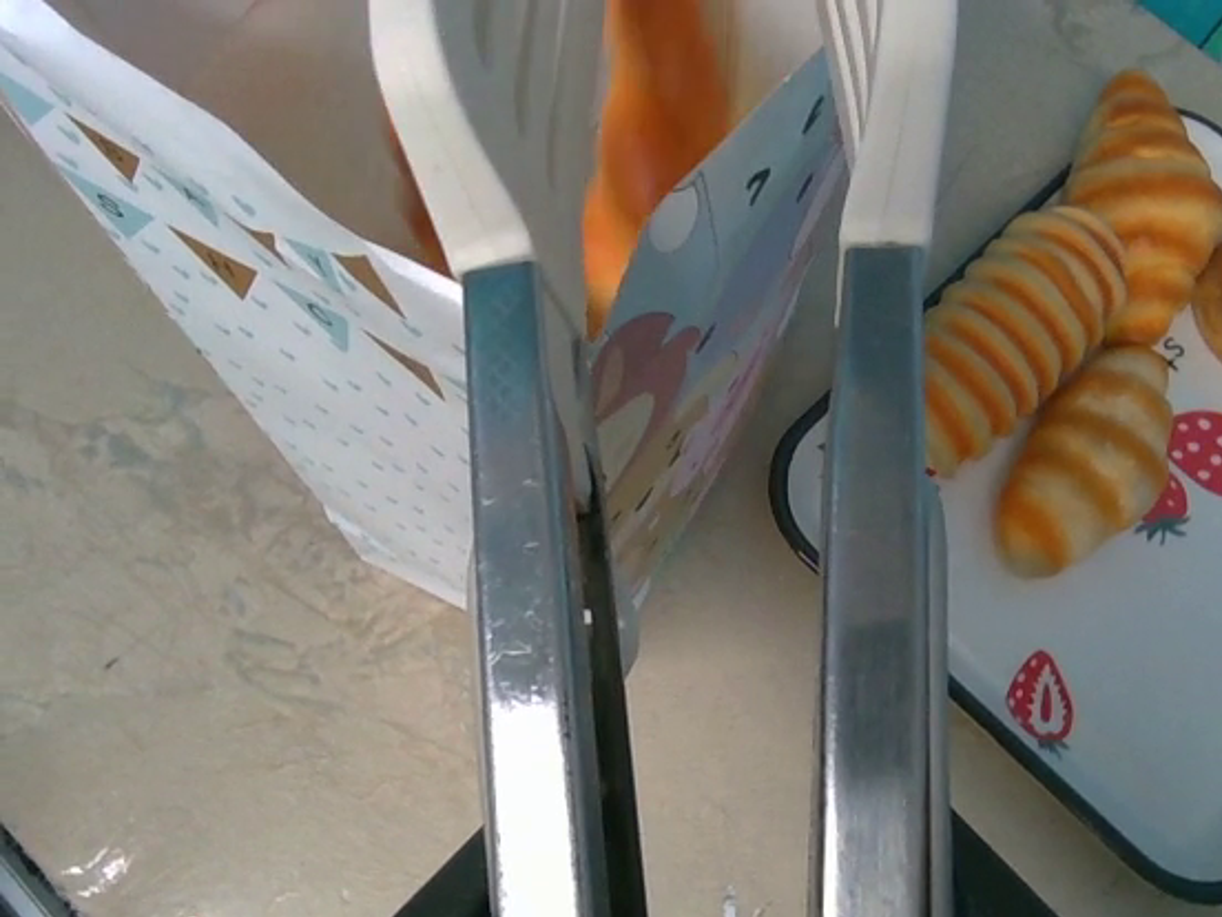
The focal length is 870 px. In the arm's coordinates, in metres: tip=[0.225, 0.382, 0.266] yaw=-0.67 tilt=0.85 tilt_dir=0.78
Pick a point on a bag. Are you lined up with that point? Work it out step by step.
Bag: at (326, 331)
Going straight down, the gripper lands at: (722, 822)
Error right in the image ≈ -0.064 m
Error up in the image ≈ 0.083 m
Image right, in the arm's axes = (cos(yaw), sin(yaw)) = (cos(-0.67), sin(-0.67)) = (0.784, -0.621)
Image up, in the arm's axes = (-sin(yaw), cos(yaw)) = (0.621, 0.784)
Move = error right × image right + error up × image up = -0.064 × (0.784, -0.621) + 0.083 × (0.621, 0.784) = (0.001, 0.105) m
New position = tip + move = (0.225, 0.382) + (0.001, 0.105) = (0.226, 0.487) m
Length of the move = √(0.001² + 0.105²) = 0.105 m
Lined up (within 0.02 m)? 0.105 ≥ 0.02, so no
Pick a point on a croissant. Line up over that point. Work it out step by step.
Croissant: at (1090, 470)
Going straight down, the gripper lands at: (722, 822)
Error right in the image ≈ 0.189 m
Error up in the image ≈ 0.150 m
Image right, in the arm's axes = (cos(yaw), sin(yaw)) = (cos(-0.67), sin(-0.67)) = (0.784, -0.621)
Image up, in the arm's axes = (-sin(yaw), cos(yaw)) = (0.621, 0.784)
Move = error right × image right + error up × image up = 0.189 × (0.784, -0.621) + 0.150 × (0.621, 0.784) = (0.241, 0.000) m
New position = tip + move = (0.225, 0.382) + (0.241, 0.000) = (0.466, 0.382) m
Length of the move = √(0.241² + 0.000²) = 0.241 m
Already lined up (within 0.02 m)? 0.241 ≥ 0.02, so no
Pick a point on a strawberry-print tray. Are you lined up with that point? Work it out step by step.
Strawberry-print tray: at (1187, 681)
Going straight down, the gripper lands at: (722, 822)
Error right in the image ≈ 0.242 m
Error up in the image ≈ 0.067 m
Image right, in the arm's axes = (cos(yaw), sin(yaw)) = (cos(-0.67), sin(-0.67)) = (0.784, -0.621)
Image up, in the arm's axes = (-sin(yaw), cos(yaw)) = (0.621, 0.784)
Move = error right × image right + error up × image up = 0.242 × (0.784, -0.621) + 0.067 × (0.621, 0.784) = (0.231, -0.098) m
New position = tip + move = (0.225, 0.382) + (0.231, -0.098) = (0.456, 0.284) m
Length of the move = √(0.231² + (-0.098)²) = 0.251 m
Lined up (within 0.02 m)? 0.251 ≥ 0.02, so no
